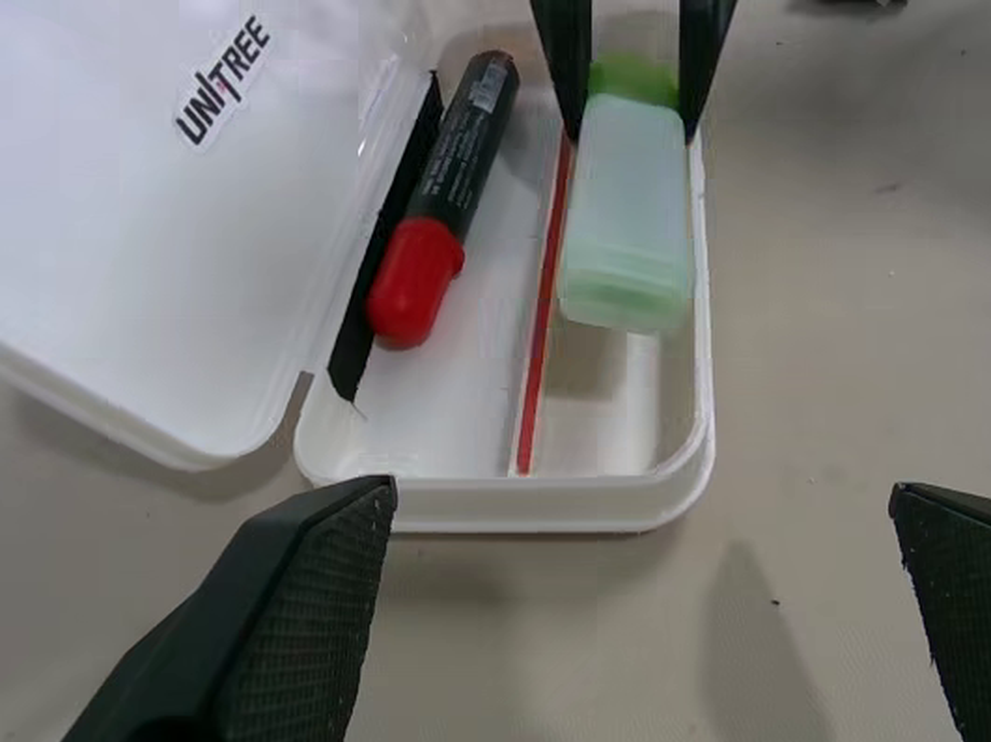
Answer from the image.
What's the green highlighter's width, in inches? Leave out the unit.
1.0
The red marker — how wide is it in reality, in inches? Leave out the unit.
0.7
Determine the distance from the red marker at x=424, y=256 to the green highlighter at x=624, y=278. I need it in inches. Leave out the unit.
2.5
Find which of the green highlighter and the red marker lies farther from the camera.
red marker
